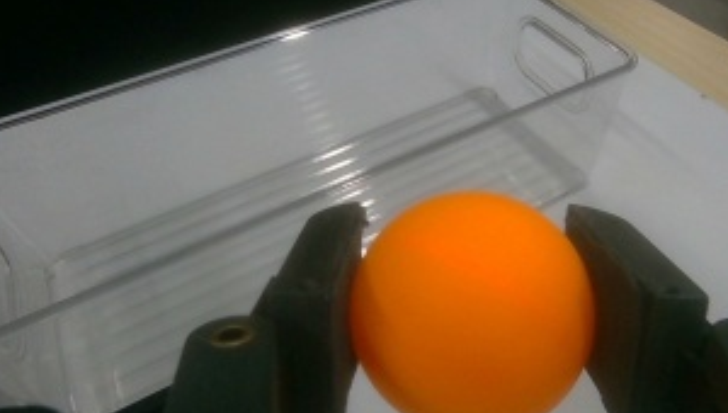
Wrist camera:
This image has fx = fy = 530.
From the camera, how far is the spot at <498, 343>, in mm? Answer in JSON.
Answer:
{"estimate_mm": 74}
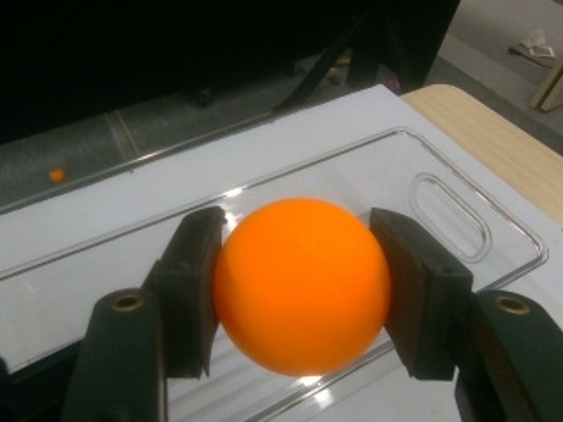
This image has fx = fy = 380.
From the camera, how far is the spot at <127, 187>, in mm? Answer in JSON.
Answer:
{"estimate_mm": 284}
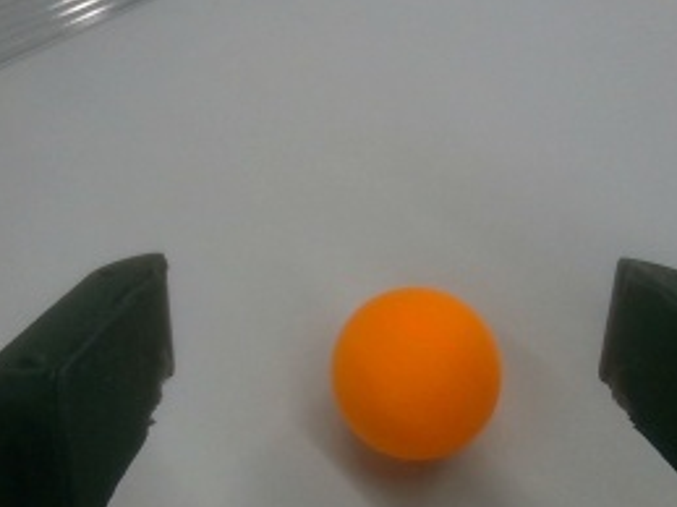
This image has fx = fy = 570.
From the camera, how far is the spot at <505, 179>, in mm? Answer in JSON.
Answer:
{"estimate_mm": 203}
